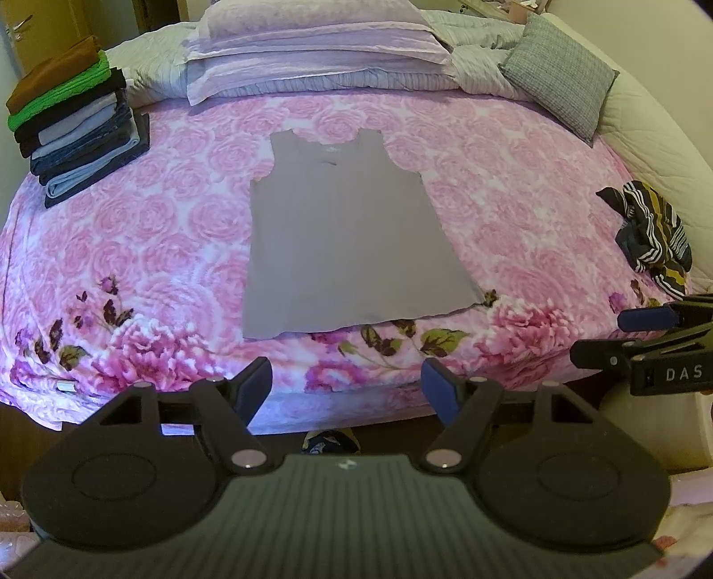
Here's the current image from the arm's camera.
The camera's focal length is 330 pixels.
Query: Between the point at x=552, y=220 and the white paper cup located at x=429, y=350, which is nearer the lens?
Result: I can't see the white paper cup here.
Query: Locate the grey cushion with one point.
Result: x=556, y=75
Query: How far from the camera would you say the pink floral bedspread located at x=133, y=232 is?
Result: around 55.0 cm
